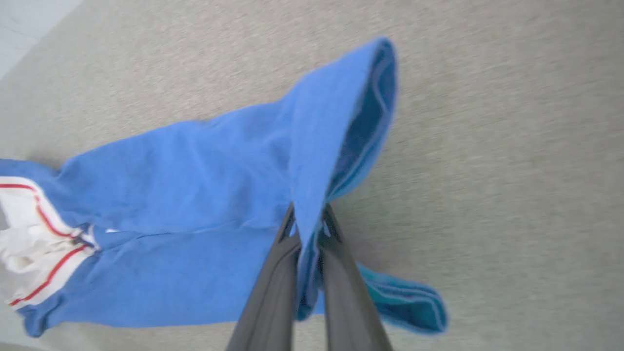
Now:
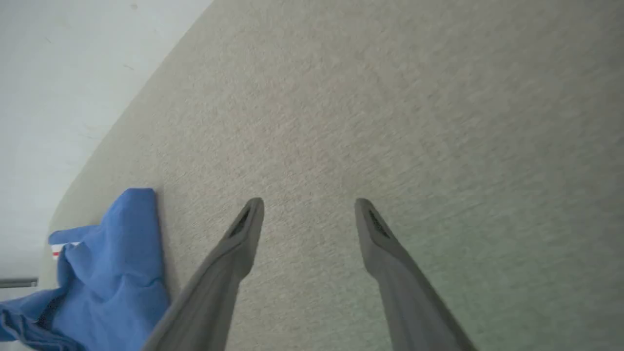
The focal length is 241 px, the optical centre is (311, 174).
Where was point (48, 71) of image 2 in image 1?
out of view
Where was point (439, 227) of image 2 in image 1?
[376, 241]
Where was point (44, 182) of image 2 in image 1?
out of view
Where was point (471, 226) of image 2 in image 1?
[398, 245]
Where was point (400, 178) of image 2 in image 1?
[356, 194]
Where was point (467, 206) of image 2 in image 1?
[400, 230]
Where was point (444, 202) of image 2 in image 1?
[384, 223]
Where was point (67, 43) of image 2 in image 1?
out of view
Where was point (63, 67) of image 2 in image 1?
out of view
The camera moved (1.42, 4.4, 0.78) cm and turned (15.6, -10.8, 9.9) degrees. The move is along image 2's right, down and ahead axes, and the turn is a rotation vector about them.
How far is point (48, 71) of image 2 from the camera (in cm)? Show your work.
Same point in image 1: out of view, so can't triangulate
Estimated depth ~ 43.9 cm
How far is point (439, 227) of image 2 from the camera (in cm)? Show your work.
Same point in image 1: (376, 241)
Lens distortion: small
With the camera's turn undone = (376, 241) rotated by (-15.6, 10.8, -9.9) degrees = (460, 309)
Disparity in y = 309 - 227 = 82 px
Pixels from centre = 309 - 174 = 135 px
Depth = (focal length * move down - pixels from centre * move ahead) / disparity = (241 * 4.4 - 135 * 0.78) / 82 = (1060.4 - 105.3) / 82 = 955.1 / 82 = 11.6 cm
